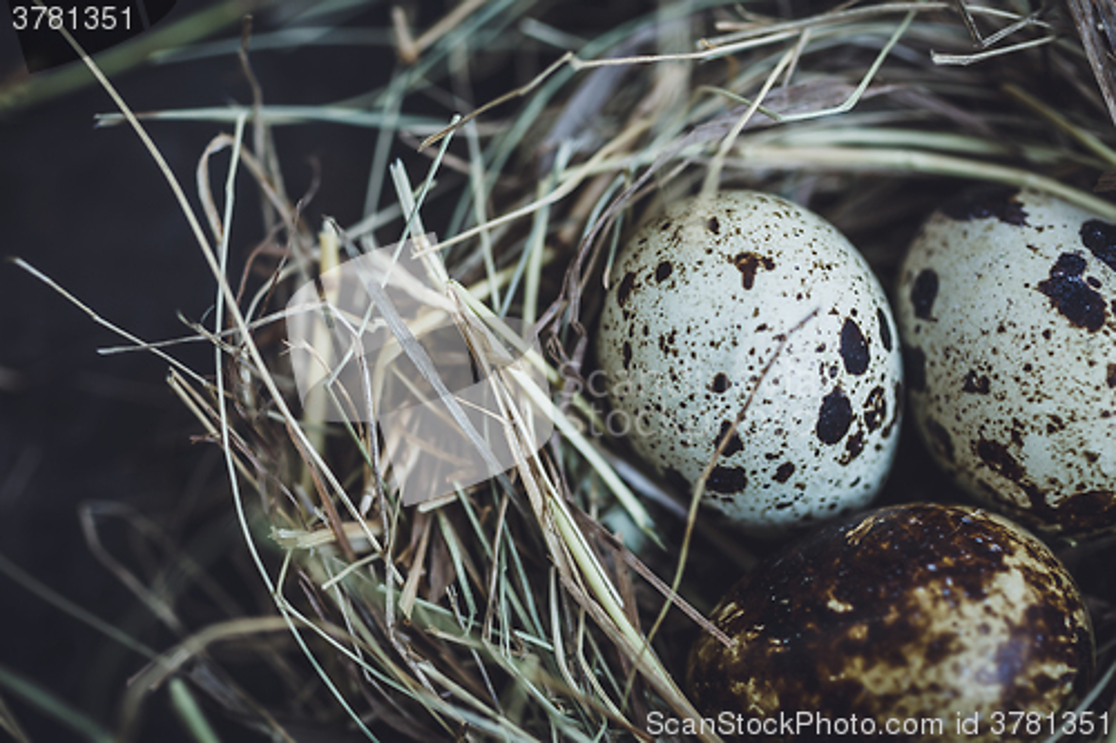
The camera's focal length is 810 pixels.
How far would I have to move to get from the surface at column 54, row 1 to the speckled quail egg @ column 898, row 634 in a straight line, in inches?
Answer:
approximately 4.2 in
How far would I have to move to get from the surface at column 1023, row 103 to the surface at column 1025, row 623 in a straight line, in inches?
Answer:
approximately 2.1 in
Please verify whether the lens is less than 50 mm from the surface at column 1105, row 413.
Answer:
no
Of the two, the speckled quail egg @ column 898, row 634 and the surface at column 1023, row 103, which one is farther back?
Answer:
the surface at column 1023, row 103
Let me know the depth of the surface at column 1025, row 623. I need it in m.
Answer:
approximately 0.062 m
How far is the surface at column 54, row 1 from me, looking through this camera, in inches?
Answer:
approximately 3.5 in
